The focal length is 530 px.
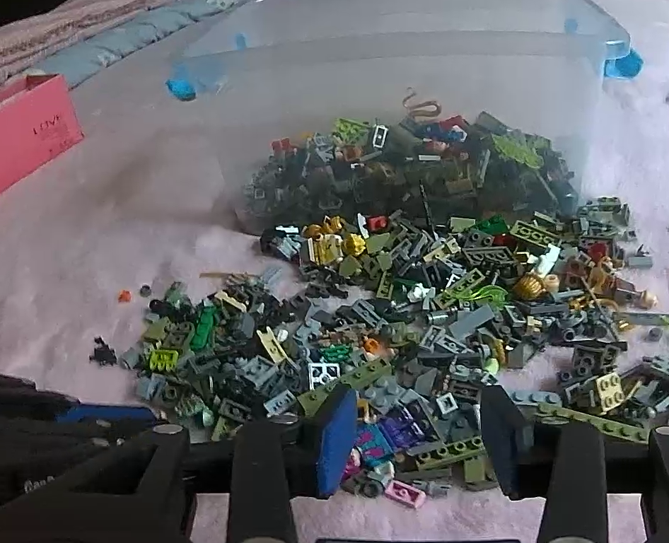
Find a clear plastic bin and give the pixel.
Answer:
(398, 62)

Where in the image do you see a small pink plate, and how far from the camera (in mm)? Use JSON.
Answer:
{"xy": [404, 493], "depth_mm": 207}

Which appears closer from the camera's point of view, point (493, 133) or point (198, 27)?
point (493, 133)

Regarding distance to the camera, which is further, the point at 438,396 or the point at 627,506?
the point at 438,396

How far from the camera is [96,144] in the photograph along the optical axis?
0.60 metres

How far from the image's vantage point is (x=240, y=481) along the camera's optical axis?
7.5 cm

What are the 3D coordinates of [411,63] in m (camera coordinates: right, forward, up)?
(0.040, 0.273, 0.115)

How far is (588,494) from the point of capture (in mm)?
64

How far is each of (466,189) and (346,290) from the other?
3.93 inches

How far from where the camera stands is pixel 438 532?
189mm

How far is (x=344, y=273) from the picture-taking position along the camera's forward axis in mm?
315

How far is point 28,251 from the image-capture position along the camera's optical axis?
0.42 m

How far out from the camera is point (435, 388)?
0.24 m

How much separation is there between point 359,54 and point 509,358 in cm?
17.8

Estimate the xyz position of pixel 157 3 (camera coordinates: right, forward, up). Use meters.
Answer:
(-0.504, 1.239, 0.713)

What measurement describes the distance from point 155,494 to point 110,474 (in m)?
0.01

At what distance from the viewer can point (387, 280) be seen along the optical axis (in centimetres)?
31.3

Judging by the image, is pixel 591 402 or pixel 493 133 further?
pixel 493 133

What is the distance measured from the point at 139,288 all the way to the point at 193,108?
353 mm
